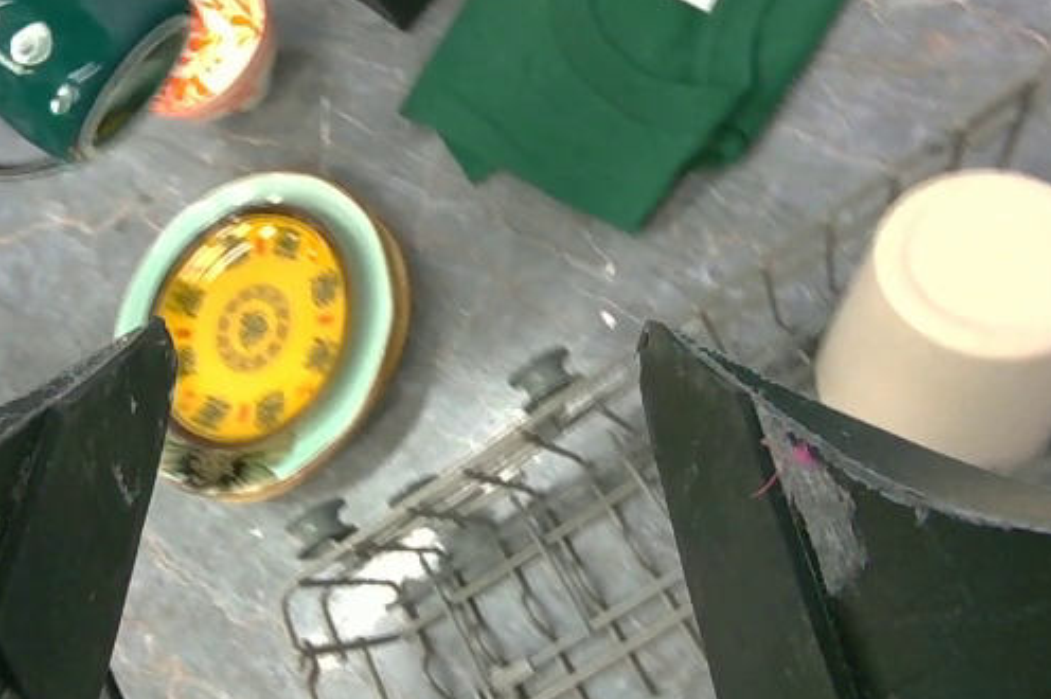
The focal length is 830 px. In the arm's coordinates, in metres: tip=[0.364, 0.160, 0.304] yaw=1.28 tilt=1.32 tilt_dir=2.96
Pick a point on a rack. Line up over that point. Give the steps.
Rack: pixel (511, 602)
Going straight down, the gripper lands at: (651, 507)
Error right in the picture ≈ -0.072 m
Error up in the picture ≈ -0.040 m
Picture right, in the arm's axes = (cos(yaw), sin(yaw)) = (cos(1.28), sin(1.28)) = (0.287, 0.958)
Picture up, in the arm's axes = (-sin(yaw), cos(yaw)) = (-0.958, 0.287)
Move = error right × picture right + error up × picture up = -0.072 × (0.287, 0.958) + (-0.040) × (-0.958, 0.287) = (0.018, -0.080) m
New position = tip + move = (0.364, 0.160) + (0.018, -0.080) = (0.382, 0.080) m
Distance to move = √(0.018² + (-0.080)²) = 0.082 m
Lined up already (within 0.02 m)? 0.082 ≥ 0.02, so no
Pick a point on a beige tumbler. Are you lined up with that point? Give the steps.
Beige tumbler: pixel (958, 342)
Going straight down, the gripper lands at: (651, 507)
Error right in the picture ≈ 0.114 m
Error up in the picture ≈ 0.026 m
Picture right, in the arm's axes = (cos(yaw), sin(yaw)) = (cos(1.28), sin(1.28)) = (0.287, 0.958)
Picture up, in the arm's axes = (-sin(yaw), cos(yaw)) = (-0.958, 0.287)
Move = error right × picture right + error up × picture up = 0.114 × (0.287, 0.958) + 0.026 × (-0.958, 0.287) = (0.008, 0.117) m
New position = tip + move = (0.364, 0.160) + (0.008, 0.117) = (0.372, 0.277) m
Distance to move = √(0.008² + 0.117²) = 0.117 m
Lined up (within 0.02 m)? 0.117 ≥ 0.02, so no
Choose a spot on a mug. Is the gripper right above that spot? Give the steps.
Mug: pixel (45, 13)
Going straight down, the gripper lands at: (651, 507)
Error right in the picture ≈ -0.149 m
Error up in the picture ≈ 0.146 m
Picture right, in the arm's axes = (cos(yaw), sin(yaw)) = (cos(1.28), sin(1.28)) = (0.287, 0.958)
Picture up, in the arm's axes = (-sin(yaw), cos(yaw)) = (-0.958, 0.287)
Move = error right × picture right + error up × picture up = -0.149 × (0.287, 0.958) + 0.146 × (-0.958, 0.287) = (-0.183, -0.101) m
New position = tip + move = (0.364, 0.160) + (-0.183, -0.101) = (0.181, 0.059) m
Distance to move = √((-0.183)² + (-0.101)²) = 0.209 m
Lined up (within 0.02 m)? 0.209 ≥ 0.02, so no
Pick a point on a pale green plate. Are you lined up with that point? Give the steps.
Pale green plate: pixel (261, 473)
Going straight down, the gripper lands at: (651, 507)
Error right in the picture ≈ -0.202 m
Error up in the picture ≈ 0.025 m
Picture right, in the arm's axes = (cos(yaw), sin(yaw)) = (cos(1.28), sin(1.28)) = (0.287, 0.958)
Picture up, in the arm's axes = (-sin(yaw), cos(yaw)) = (-0.958, 0.287)
Move = error right × picture right + error up × picture up = -0.202 × (0.287, 0.958) + 0.025 × (-0.958, 0.287) = (-0.082, -0.186) m
New position = tip + move = (0.364, 0.160) + (-0.082, -0.186) = (0.282, -0.026) m
Distance to move = √((-0.082)² + (-0.186)²) = 0.203 m
Lined up (within 0.02 m)? 0.203 ≥ 0.02, so no
